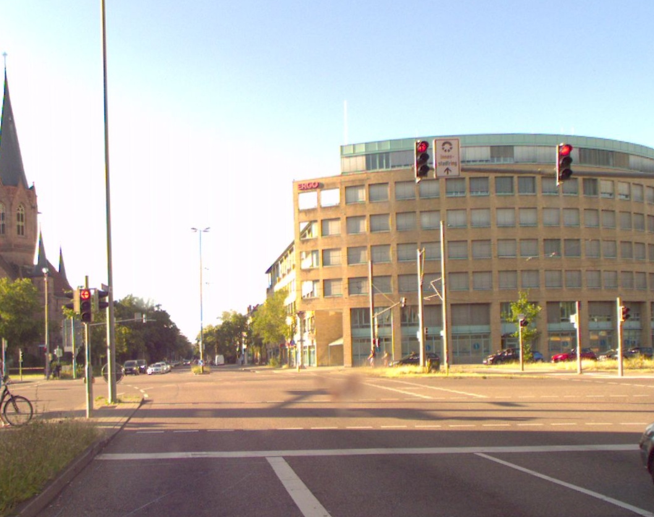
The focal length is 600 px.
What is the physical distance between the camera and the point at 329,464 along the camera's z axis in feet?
27.0

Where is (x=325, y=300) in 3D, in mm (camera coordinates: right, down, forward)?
(-539, 5029, 72082)

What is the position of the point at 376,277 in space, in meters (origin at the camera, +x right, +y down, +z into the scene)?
(5.12, 2.34, 72.09)

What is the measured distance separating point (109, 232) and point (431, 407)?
10.8 m

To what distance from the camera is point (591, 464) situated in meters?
8.50

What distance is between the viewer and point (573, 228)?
76.9m

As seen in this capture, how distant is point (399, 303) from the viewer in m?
71.4

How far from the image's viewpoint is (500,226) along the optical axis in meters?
74.0

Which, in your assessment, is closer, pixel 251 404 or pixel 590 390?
pixel 251 404

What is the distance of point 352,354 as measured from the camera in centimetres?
7111

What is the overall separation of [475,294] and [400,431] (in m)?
62.6

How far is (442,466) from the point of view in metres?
8.11

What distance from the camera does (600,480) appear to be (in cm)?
754

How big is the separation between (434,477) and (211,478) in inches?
106

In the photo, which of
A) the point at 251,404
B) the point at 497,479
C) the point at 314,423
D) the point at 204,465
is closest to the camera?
the point at 497,479

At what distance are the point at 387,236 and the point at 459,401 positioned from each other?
181 feet

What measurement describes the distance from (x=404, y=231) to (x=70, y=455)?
66129 millimetres

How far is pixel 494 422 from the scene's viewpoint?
517 inches

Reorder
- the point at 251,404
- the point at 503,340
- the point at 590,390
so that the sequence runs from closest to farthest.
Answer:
the point at 251,404
the point at 590,390
the point at 503,340

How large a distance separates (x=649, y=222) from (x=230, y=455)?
8474 centimetres

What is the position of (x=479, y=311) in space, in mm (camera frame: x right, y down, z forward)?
(16476, 6334, 72645)

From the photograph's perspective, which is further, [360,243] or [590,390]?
[360,243]

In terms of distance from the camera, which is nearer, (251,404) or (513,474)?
(513,474)
